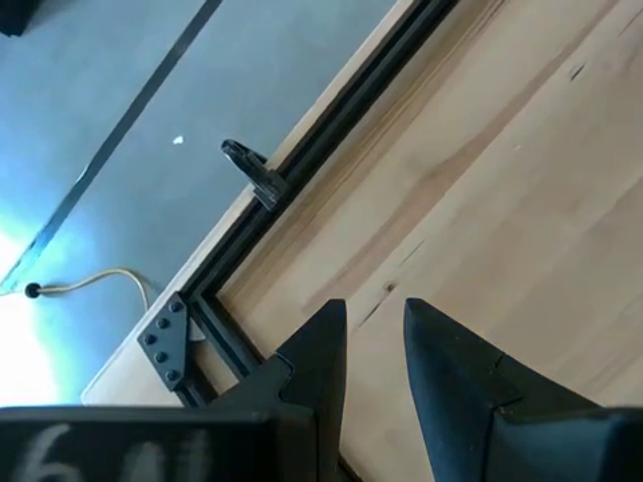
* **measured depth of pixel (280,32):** 1.49m
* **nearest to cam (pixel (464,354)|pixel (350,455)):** Pixel (464,354)
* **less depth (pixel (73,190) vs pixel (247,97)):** Pixel (247,97)
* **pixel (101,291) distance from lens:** 1.70m
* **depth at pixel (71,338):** 1.74m
